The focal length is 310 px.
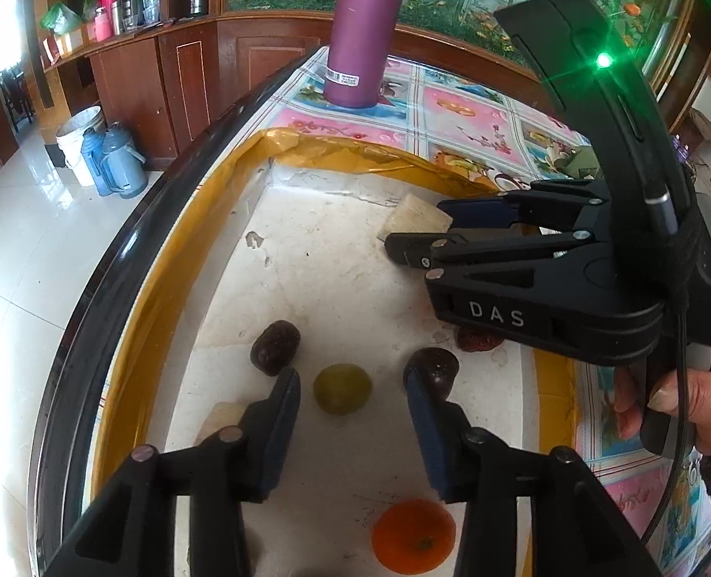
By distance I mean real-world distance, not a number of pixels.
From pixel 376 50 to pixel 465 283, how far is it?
27.8cm

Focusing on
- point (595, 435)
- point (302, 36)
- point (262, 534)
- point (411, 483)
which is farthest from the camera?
point (302, 36)

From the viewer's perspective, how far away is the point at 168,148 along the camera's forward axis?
1104mm

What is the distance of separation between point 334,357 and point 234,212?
0.10 metres

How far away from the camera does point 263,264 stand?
166 millimetres

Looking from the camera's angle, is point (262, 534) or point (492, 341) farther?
point (492, 341)

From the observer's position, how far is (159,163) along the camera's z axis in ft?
3.87

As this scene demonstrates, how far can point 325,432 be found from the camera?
129 millimetres

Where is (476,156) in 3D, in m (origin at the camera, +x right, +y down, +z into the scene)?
(0.123, -0.135, 0.276)

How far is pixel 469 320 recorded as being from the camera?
0.10 meters

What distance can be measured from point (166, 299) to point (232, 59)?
1.29 metres

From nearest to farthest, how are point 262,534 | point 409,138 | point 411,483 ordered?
point 262,534
point 411,483
point 409,138

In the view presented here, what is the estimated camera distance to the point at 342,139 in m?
0.17

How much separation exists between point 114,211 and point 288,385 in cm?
152.0

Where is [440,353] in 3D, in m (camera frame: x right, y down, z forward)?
(0.040, 0.030, 0.138)

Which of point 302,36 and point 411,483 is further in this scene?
point 302,36

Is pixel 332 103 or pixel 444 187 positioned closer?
pixel 444 187

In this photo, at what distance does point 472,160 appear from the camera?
10.66 inches

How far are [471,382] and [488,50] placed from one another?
122.1cm

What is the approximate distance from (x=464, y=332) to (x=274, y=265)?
0.11 m

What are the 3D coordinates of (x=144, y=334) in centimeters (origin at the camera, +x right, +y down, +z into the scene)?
(-8.1, 1.7, 9.7)

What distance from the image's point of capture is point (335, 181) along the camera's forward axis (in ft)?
0.62

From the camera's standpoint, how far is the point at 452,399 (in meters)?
0.15
